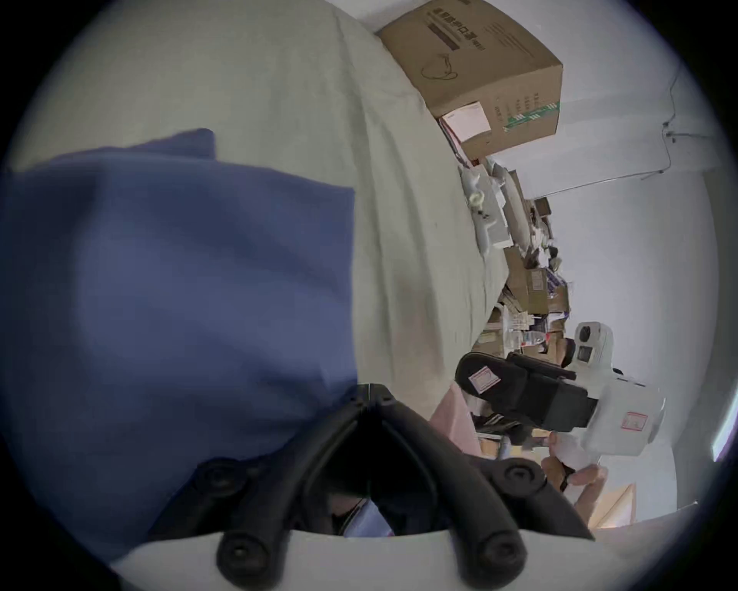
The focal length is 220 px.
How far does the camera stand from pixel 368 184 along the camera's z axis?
161 mm

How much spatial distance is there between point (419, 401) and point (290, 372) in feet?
0.42

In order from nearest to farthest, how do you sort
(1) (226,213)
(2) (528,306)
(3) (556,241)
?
(1) (226,213), (2) (528,306), (3) (556,241)

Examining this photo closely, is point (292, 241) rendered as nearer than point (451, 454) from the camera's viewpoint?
No

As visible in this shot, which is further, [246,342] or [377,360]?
[377,360]

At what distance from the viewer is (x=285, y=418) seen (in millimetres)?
83

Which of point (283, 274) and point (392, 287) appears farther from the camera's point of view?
point (392, 287)

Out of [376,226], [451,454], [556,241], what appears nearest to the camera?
[451,454]

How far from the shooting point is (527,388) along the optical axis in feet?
0.41

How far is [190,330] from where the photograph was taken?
0.06 m

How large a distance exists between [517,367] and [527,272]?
1.83 metres

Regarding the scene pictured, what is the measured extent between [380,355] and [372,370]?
1.2cm

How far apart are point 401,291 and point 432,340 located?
0.216ft

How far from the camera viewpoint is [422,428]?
67 mm

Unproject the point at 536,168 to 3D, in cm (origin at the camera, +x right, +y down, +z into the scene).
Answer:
(186.1, -142.2, 168.4)

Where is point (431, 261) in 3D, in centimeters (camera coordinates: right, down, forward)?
(6.5, -3.7, 22.2)

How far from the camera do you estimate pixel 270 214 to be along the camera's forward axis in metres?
0.09

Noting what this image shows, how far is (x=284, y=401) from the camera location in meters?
0.09

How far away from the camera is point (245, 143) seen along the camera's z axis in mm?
86

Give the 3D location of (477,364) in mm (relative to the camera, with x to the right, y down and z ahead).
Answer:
(86, 54, 155)

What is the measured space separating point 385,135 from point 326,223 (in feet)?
0.55

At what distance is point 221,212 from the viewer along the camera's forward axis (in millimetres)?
73

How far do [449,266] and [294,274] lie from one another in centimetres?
21.6
